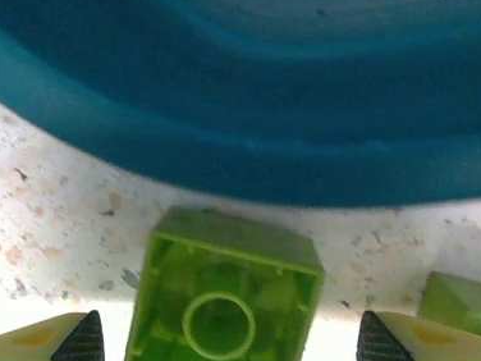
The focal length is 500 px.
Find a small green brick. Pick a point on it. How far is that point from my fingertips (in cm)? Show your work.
Where the fingertips would meet: at (230, 338), depth ≈ 9.3 cm
Small green brick: at (230, 284), depth ≈ 9.3 cm
Ahead = object depth - fingertip depth = 9.3 - 9.3 = 0.0 cm
Right of the fingertips ≈ 0.0 cm
Down from the fingertips ≈ -1.0 cm
Total distance = sqrt(ahead^2 + right^2 + down^2) = sqrt(0.0^2 + 0.0^2 + (-1.0)^2) = 1.0 cm
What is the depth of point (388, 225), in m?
0.11
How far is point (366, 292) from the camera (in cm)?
11.1
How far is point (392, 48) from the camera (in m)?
0.10
